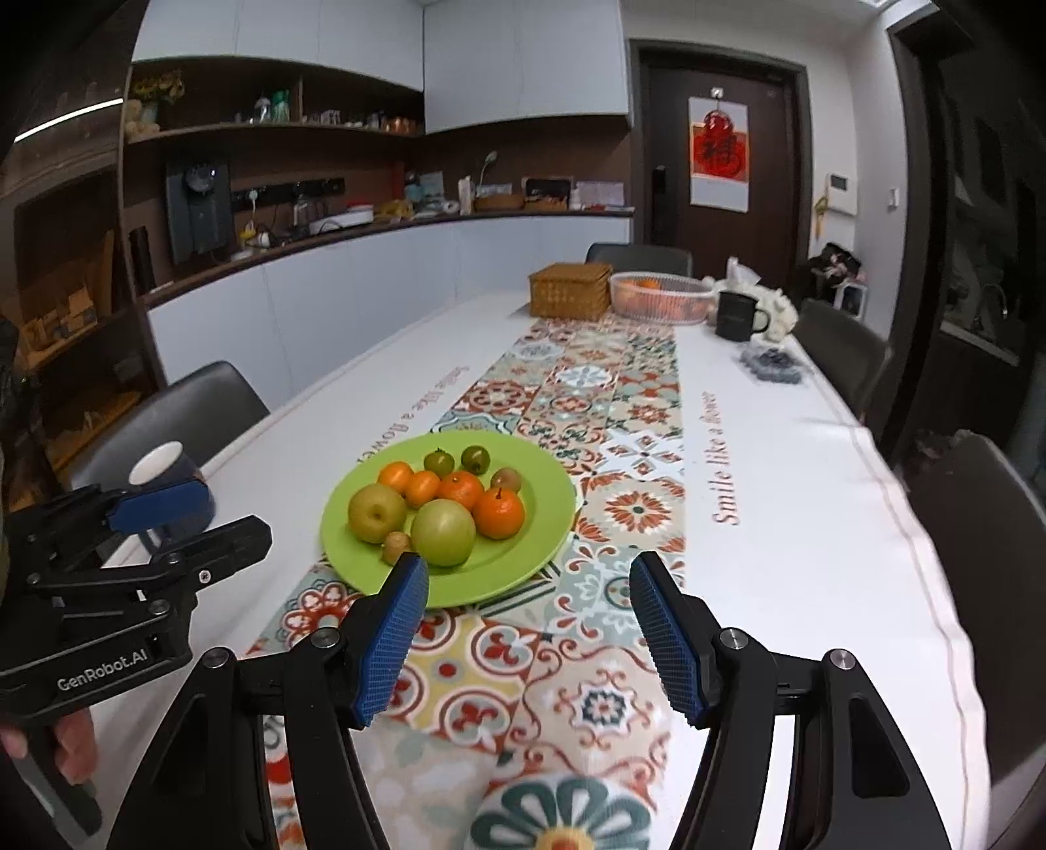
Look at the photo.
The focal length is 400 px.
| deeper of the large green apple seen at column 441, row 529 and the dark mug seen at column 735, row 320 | the dark mug |
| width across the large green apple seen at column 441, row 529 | 0.048 meters |
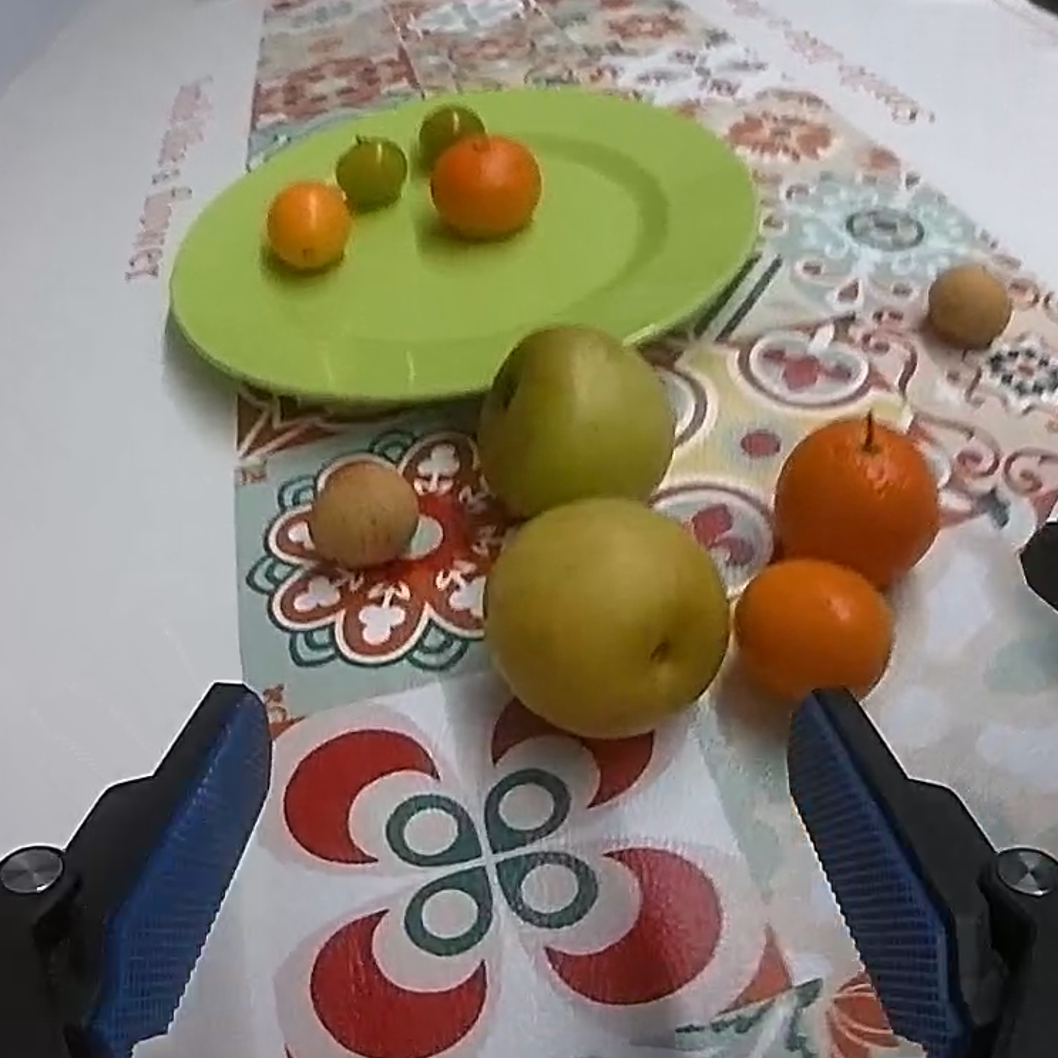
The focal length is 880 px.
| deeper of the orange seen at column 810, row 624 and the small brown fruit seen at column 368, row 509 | the small brown fruit |
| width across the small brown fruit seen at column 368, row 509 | 0.026 meters |
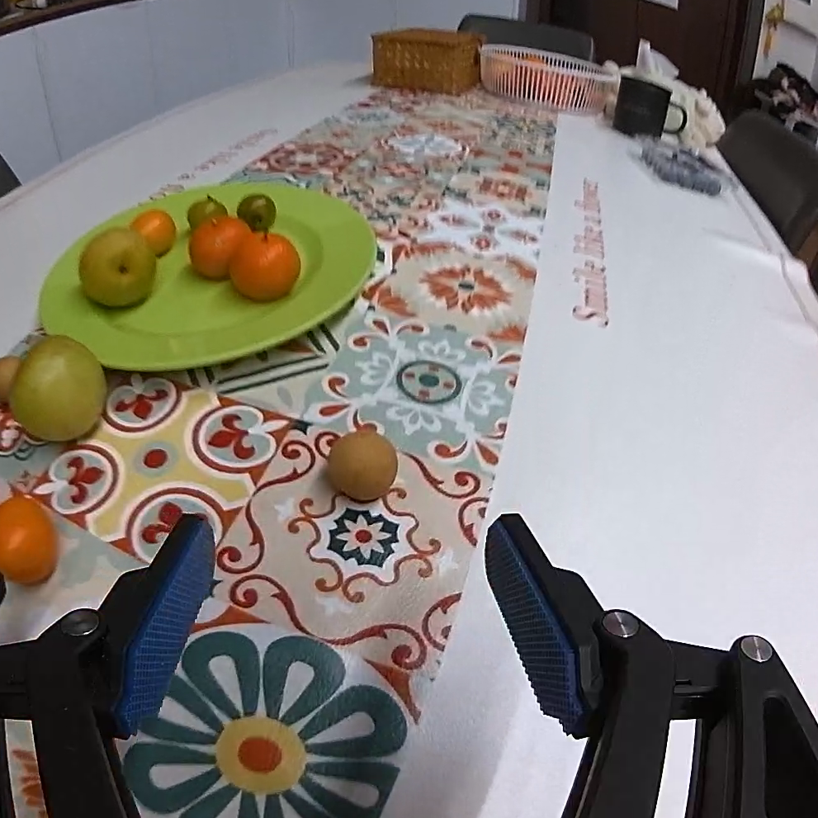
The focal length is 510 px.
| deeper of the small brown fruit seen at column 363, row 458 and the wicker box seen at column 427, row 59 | the wicker box |
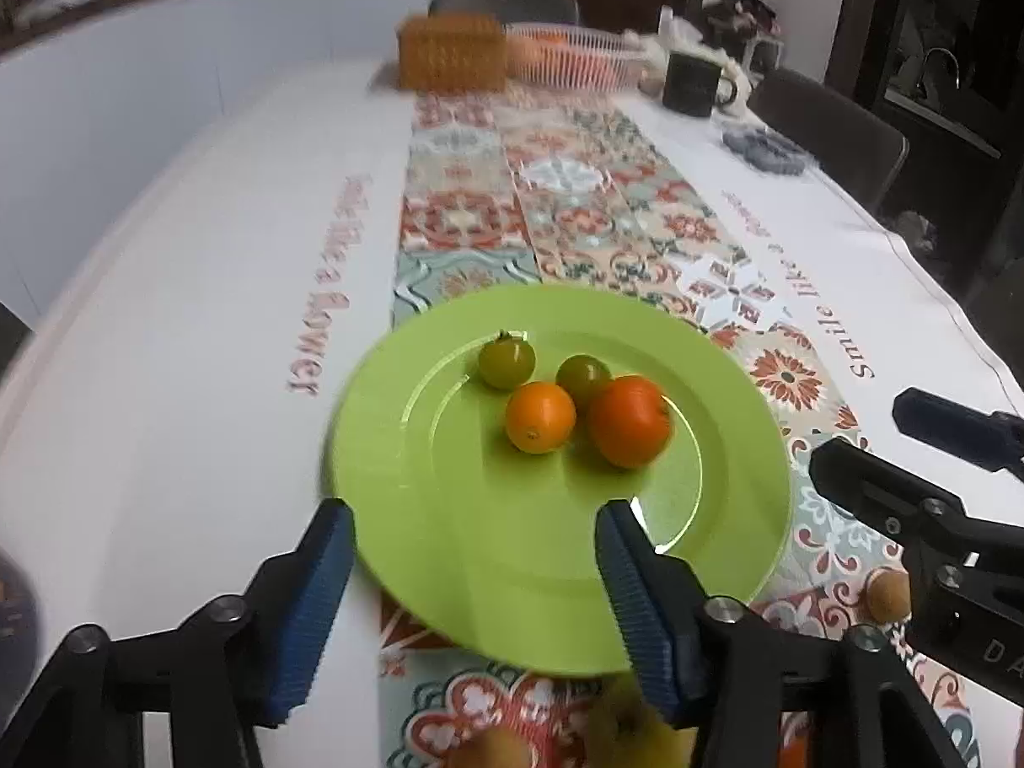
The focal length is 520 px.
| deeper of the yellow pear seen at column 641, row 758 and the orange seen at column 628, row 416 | the orange |
